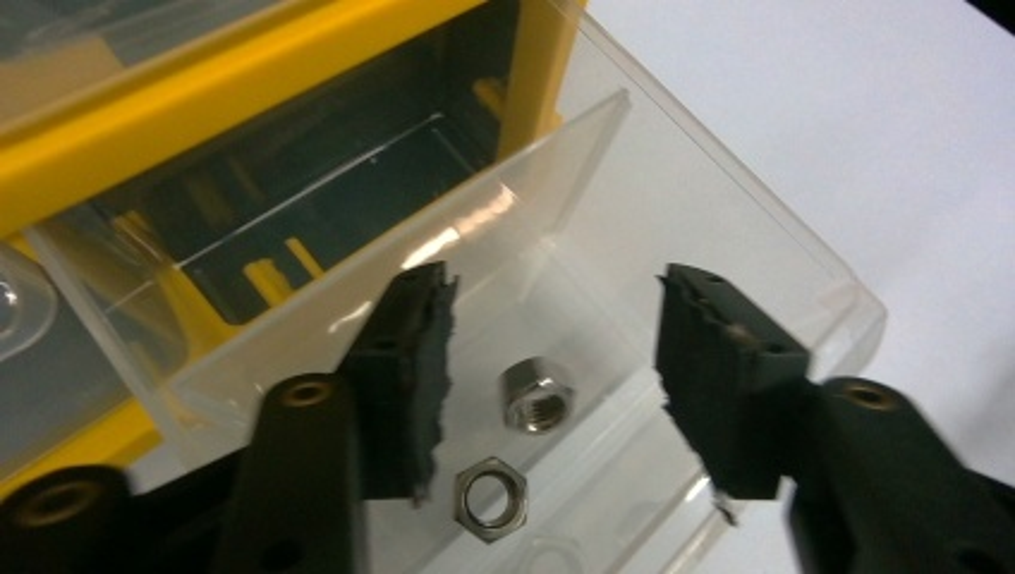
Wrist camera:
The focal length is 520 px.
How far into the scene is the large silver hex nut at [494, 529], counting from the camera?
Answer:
13.7 centimeters.
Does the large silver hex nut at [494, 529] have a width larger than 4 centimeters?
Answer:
No.
